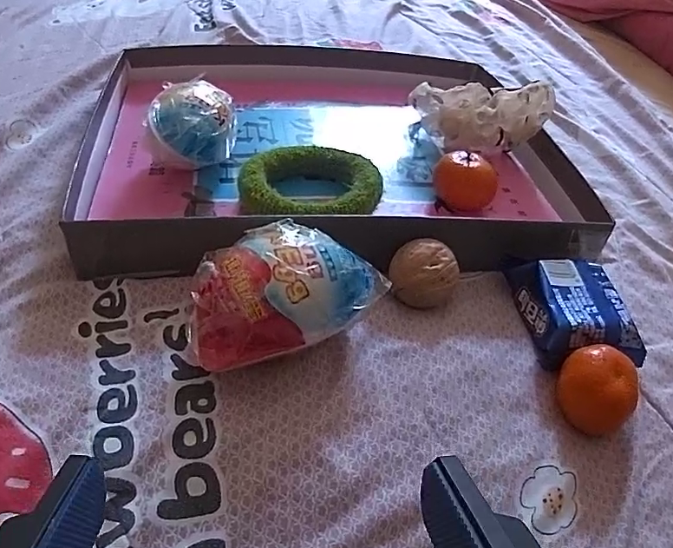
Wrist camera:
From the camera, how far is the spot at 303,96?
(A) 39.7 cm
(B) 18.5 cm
A

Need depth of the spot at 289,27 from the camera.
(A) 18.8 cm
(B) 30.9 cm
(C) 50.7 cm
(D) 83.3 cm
C

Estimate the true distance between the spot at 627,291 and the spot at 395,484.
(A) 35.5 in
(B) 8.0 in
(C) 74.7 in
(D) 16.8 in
B

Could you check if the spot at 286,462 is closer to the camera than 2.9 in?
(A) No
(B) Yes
A

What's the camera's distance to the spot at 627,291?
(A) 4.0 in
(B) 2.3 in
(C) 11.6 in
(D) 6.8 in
C

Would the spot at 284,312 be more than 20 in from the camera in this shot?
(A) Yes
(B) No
B

